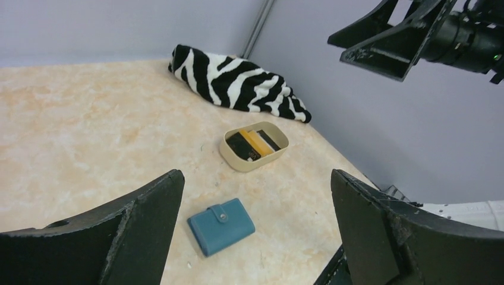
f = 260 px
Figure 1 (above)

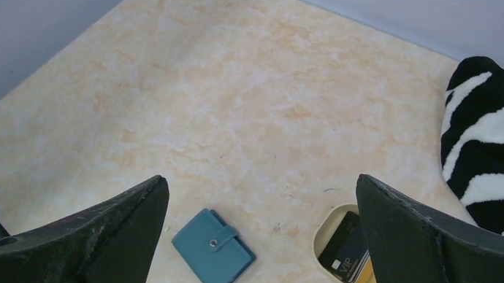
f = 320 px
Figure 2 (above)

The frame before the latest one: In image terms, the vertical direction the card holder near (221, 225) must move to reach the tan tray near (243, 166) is up.
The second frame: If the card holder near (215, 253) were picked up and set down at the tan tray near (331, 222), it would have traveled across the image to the right.
